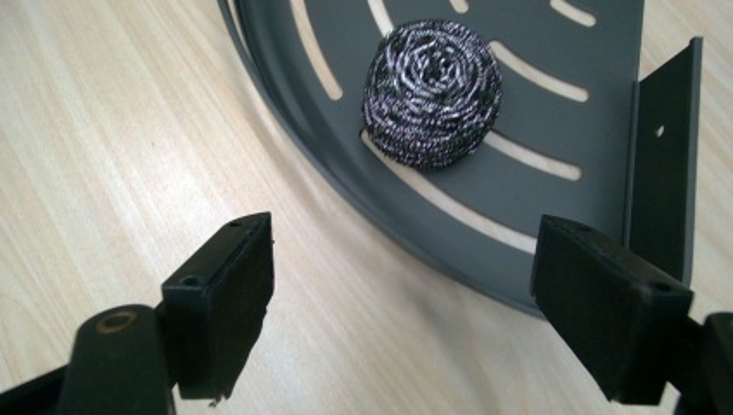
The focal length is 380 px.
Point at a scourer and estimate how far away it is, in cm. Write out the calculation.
Position in the image: (433, 94)
Edge pixels: (365, 81), (497, 108)
Apparent size = sqrt((497 - 365)^2 + (108 - 81)^2) = 135 px
Actual size ≈ 5.7 cm
Distance = focal length * actual size / apparent size = 380 * 5.7 / 135 = 16.0 cm
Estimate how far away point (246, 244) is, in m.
0.08
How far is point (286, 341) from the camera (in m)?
0.18
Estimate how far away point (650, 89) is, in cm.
17.7
